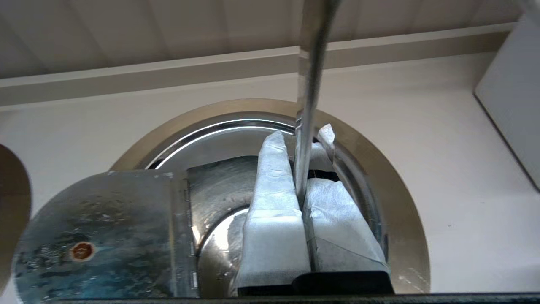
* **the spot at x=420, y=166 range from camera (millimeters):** 262
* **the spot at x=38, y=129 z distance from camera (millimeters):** 282
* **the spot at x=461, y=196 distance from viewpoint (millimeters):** 244
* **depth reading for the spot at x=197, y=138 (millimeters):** 271
